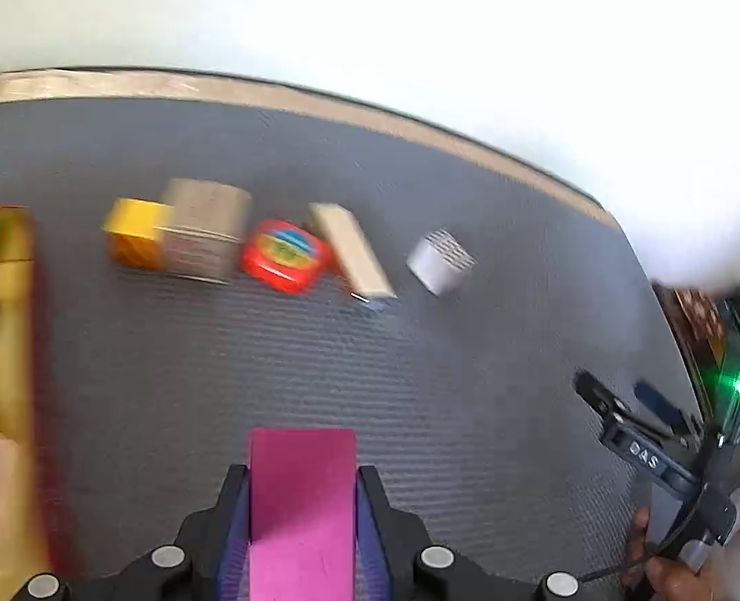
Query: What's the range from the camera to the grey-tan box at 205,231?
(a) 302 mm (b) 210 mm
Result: (b) 210 mm
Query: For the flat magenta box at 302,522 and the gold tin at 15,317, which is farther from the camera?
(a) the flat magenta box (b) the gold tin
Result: (b) the gold tin
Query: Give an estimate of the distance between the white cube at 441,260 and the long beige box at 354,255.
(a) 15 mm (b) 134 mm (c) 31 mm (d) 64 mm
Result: (d) 64 mm
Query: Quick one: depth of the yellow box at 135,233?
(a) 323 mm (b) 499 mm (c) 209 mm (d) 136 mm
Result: (c) 209 mm
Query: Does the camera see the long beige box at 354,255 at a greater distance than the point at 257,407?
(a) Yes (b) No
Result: (a) Yes
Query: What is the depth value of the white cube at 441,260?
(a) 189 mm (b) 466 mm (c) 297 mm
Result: (c) 297 mm
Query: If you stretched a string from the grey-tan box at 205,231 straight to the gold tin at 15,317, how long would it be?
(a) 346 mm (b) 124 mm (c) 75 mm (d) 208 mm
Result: (b) 124 mm
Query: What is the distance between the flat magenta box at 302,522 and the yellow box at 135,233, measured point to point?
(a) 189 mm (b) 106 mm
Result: (a) 189 mm
